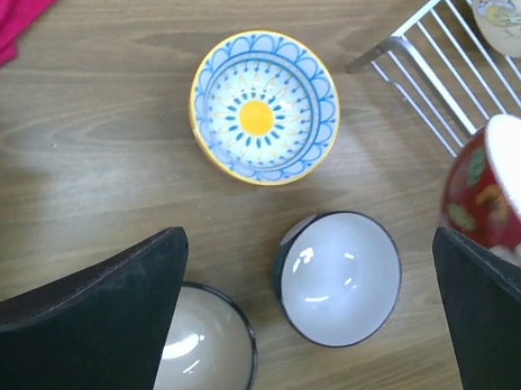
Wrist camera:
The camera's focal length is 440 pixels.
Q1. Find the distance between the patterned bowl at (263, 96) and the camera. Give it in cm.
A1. roughly 39.0 cm

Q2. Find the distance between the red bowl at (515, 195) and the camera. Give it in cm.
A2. roughly 20.9 cm

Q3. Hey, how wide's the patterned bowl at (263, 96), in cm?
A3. roughly 12.1 cm

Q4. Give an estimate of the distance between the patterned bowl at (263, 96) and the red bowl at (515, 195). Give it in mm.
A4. roughly 247 mm

